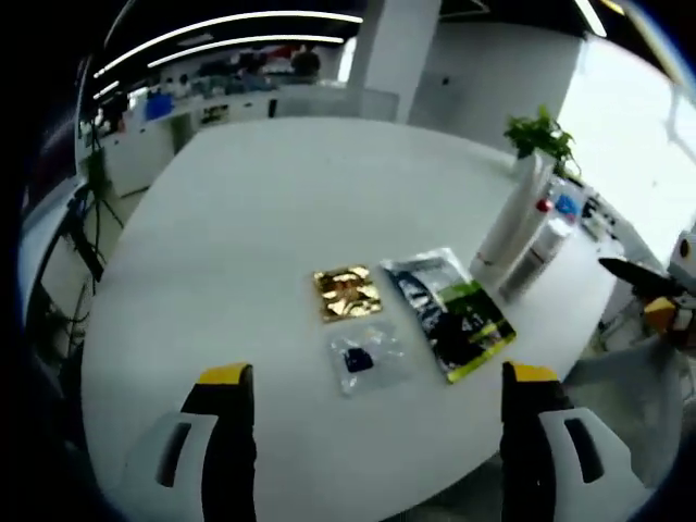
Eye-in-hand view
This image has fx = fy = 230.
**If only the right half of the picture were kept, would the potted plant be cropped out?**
no

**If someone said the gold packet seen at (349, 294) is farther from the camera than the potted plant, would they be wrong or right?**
wrong

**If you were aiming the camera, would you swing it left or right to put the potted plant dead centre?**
right

